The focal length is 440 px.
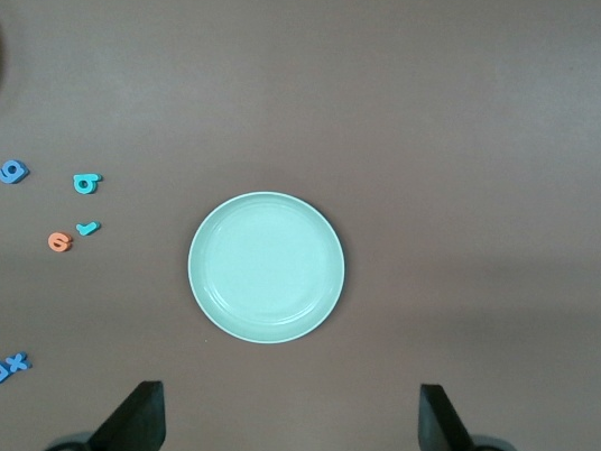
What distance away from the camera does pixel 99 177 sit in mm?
568

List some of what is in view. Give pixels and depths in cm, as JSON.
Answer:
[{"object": "green plate", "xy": [267, 267], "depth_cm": 57.4}]

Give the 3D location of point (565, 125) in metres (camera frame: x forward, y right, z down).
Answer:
(0.527, 0.333, -0.126)

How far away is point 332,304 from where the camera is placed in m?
0.56

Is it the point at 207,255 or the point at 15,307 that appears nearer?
the point at 207,255

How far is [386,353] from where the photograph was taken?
0.59 meters

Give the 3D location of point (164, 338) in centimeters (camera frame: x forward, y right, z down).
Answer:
(60.5, -18.7, 15.6)

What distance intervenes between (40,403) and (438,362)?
22.39 inches

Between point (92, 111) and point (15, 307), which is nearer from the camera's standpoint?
point (92, 111)

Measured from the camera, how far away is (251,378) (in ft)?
1.99

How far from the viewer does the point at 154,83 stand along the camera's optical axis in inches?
21.75

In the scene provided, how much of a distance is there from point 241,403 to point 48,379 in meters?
0.28

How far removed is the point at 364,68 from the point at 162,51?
0.821 ft

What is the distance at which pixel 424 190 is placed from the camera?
1.808 ft

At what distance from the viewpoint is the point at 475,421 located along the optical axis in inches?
23.37

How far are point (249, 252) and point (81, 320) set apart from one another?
0.840 feet

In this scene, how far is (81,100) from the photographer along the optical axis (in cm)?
56.1
